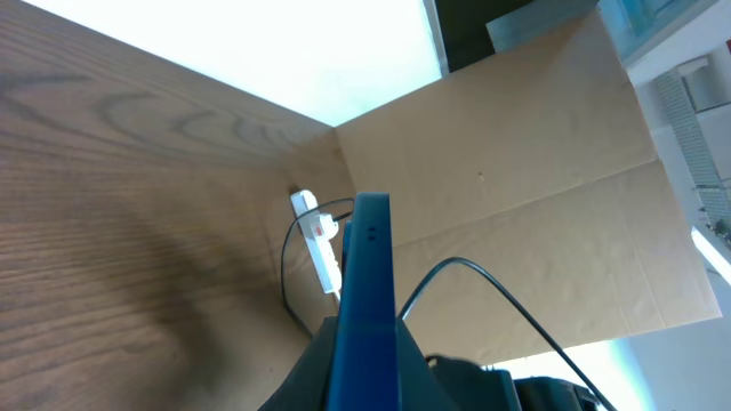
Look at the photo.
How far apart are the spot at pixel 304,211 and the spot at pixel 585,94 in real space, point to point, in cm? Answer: 77.0 centimeters
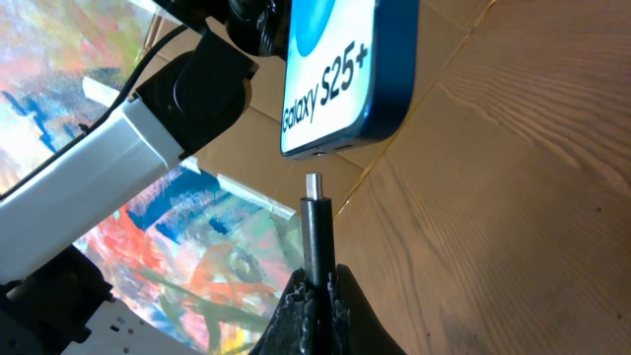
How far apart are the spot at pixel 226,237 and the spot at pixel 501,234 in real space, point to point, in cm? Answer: 75.3 centimeters
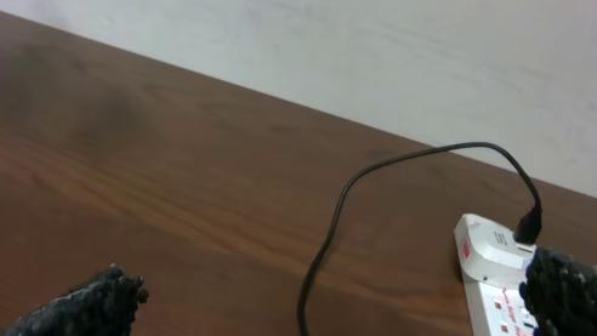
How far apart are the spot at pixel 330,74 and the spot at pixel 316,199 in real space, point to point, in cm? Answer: 25.7 centimeters
